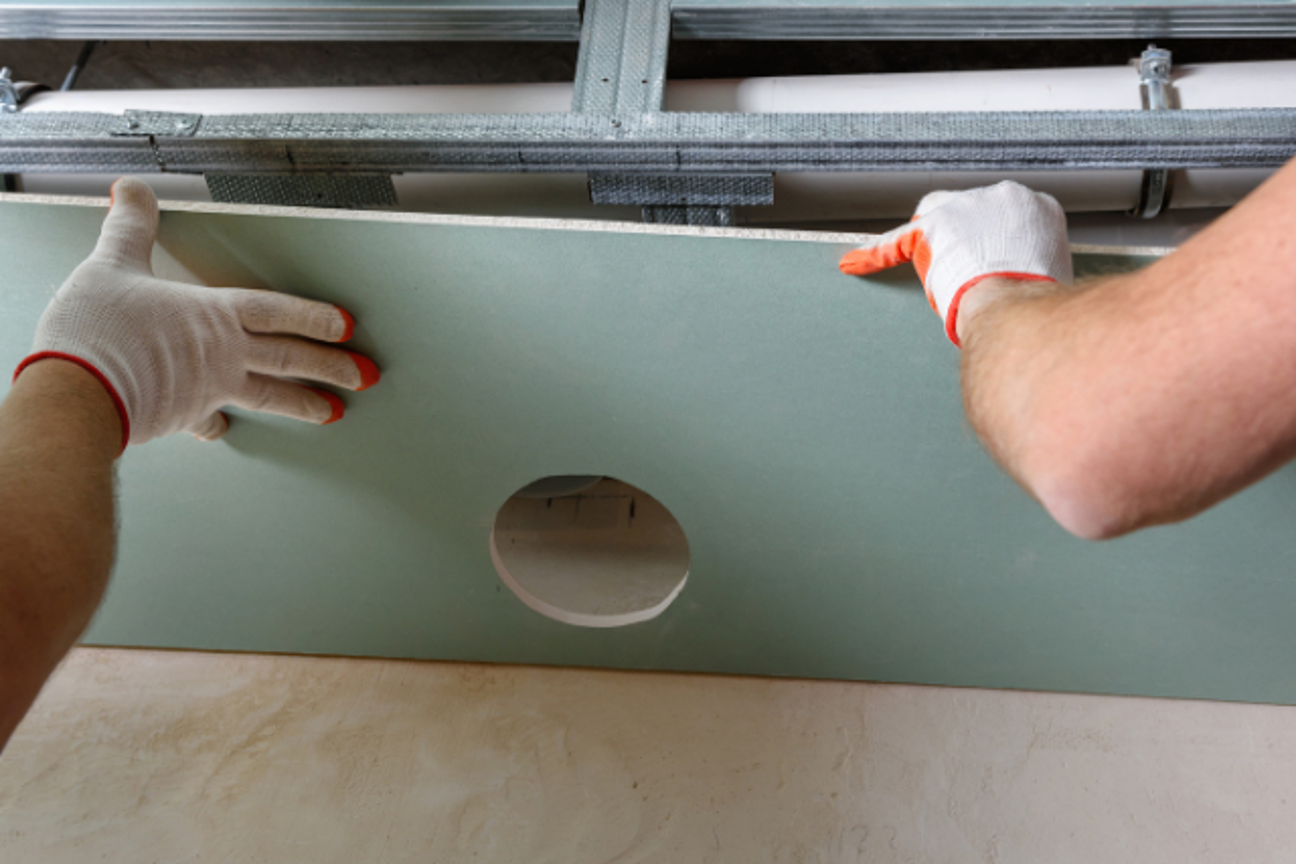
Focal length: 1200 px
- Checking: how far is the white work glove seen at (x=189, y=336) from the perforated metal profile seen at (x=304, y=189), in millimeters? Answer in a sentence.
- The Euclidean distance from the white work glove seen at (x=189, y=336) to the perforated metal profile seen at (x=304, y=189) measures 122 millimeters.
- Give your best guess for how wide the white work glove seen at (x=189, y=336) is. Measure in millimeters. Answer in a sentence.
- The estimated width of the white work glove seen at (x=189, y=336) is 94 millimeters.
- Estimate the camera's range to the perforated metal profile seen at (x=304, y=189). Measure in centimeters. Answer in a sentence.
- The z-distance from the camera to the perforated metal profile seen at (x=304, y=189) is 75.3 centimeters.
